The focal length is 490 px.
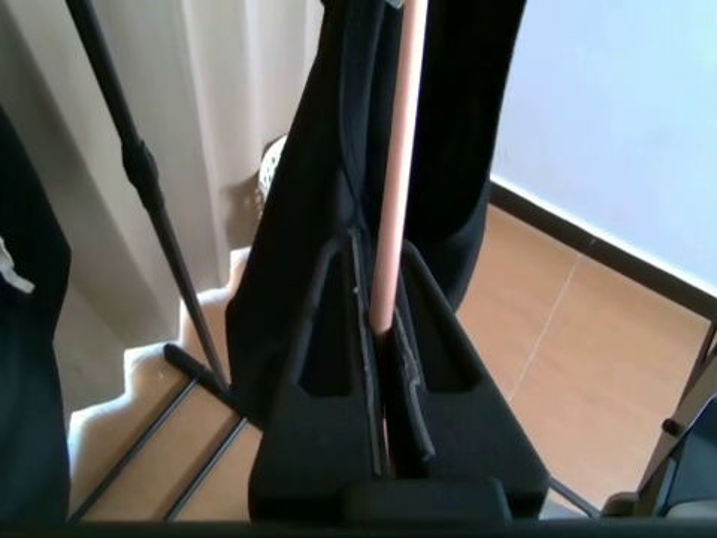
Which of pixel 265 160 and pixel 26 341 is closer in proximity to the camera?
pixel 26 341

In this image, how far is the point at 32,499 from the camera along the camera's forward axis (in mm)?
421

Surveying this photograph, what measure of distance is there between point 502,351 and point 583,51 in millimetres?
785

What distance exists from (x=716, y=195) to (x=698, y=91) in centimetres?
27.2

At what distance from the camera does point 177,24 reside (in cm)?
68.9

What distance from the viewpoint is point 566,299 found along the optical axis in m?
1.47

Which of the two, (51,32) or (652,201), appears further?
(652,201)

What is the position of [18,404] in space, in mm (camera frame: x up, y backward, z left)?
(-119, -408, 299)

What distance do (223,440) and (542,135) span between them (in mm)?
1184

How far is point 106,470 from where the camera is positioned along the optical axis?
3.563 ft

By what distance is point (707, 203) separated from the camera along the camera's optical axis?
1249mm

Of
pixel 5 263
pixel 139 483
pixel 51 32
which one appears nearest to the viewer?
pixel 5 263

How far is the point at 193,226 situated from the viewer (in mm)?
1043

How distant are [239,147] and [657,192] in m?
1.07

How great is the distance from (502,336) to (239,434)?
2.487ft

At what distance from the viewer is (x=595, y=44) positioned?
3.814 feet

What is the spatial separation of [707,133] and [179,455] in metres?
1.43

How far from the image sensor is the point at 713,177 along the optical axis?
120.1 centimetres

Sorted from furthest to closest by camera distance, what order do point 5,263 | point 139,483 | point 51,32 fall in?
point 139,483
point 51,32
point 5,263

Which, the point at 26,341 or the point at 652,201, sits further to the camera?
the point at 652,201

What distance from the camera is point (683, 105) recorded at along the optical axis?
1.14 m

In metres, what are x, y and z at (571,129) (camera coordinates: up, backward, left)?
(0.377, -1.337, -0.573)

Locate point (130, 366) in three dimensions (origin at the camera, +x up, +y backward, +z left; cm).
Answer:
(-25.3, -121.8, 58.8)
